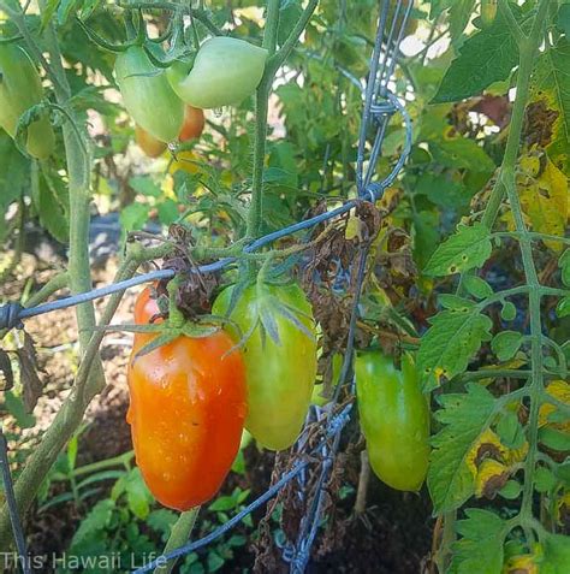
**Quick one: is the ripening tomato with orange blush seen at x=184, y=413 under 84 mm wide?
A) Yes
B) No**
A

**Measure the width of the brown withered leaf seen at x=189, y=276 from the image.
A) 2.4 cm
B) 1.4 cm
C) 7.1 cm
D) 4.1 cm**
A

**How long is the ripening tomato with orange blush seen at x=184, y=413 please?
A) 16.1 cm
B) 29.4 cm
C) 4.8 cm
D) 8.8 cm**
D

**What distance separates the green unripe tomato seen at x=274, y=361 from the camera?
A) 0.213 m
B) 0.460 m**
B

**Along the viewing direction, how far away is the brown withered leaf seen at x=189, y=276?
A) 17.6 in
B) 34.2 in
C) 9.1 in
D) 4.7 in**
A

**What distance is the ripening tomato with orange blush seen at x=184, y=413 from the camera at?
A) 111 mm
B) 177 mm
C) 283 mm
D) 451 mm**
D

